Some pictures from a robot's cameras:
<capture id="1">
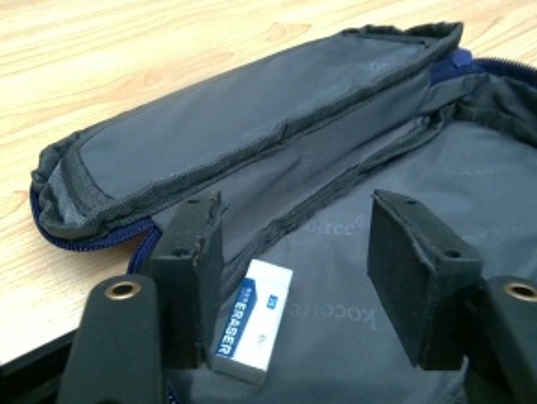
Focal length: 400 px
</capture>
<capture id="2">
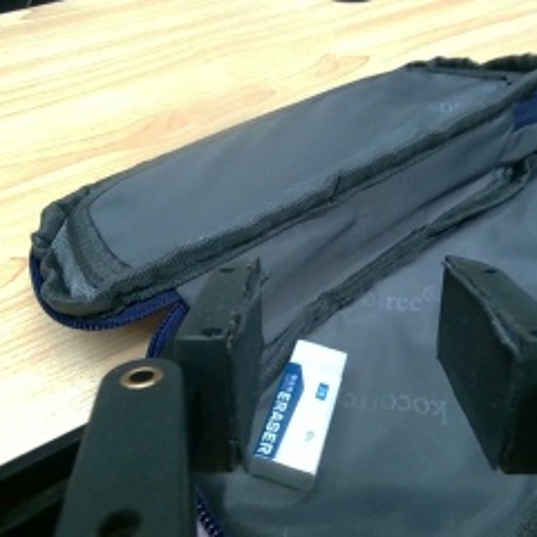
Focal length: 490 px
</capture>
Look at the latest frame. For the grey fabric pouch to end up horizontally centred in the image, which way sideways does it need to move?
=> left
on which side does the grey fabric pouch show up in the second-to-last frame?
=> right
